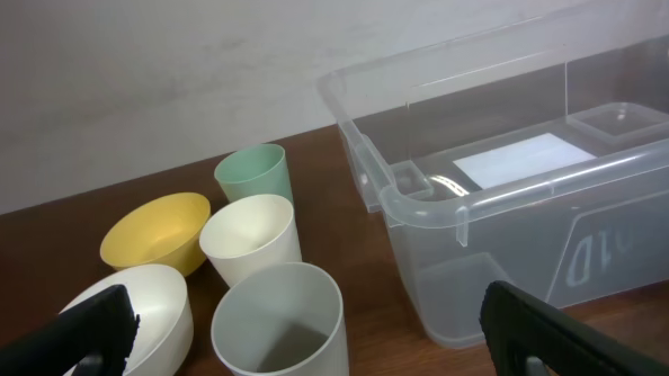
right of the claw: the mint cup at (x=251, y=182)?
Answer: nope
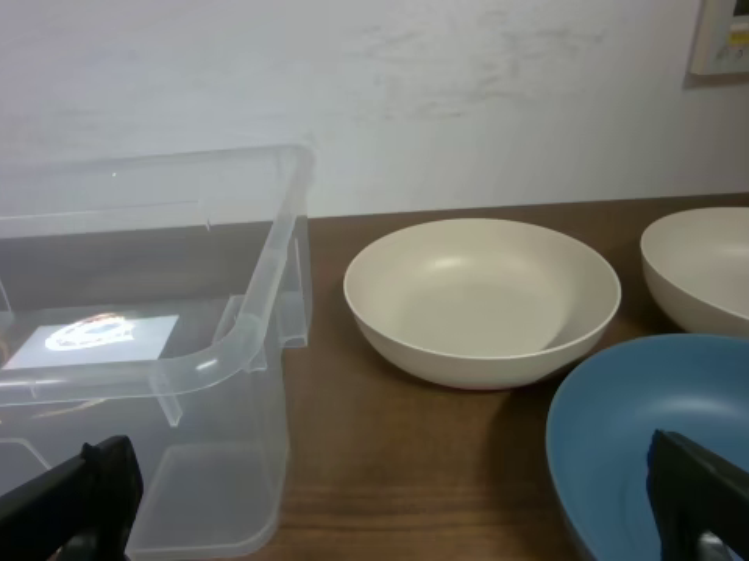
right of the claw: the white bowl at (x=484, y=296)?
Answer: yep
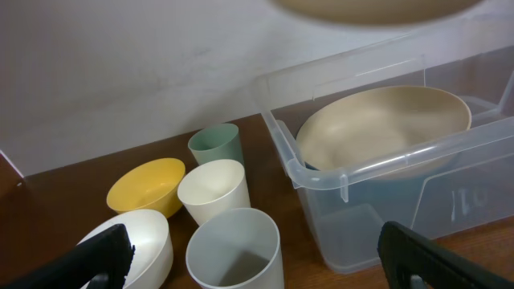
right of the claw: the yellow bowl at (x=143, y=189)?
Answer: nope
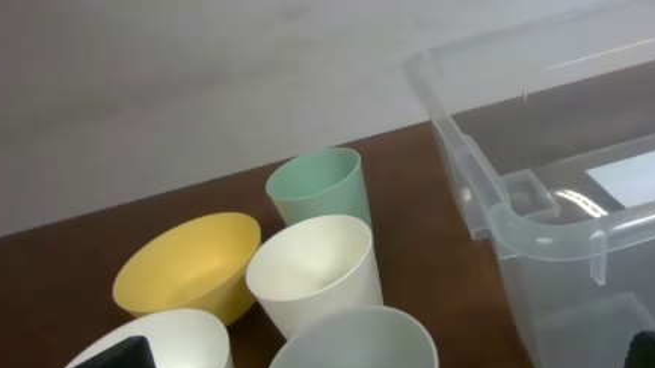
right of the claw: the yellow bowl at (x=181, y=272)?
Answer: nope
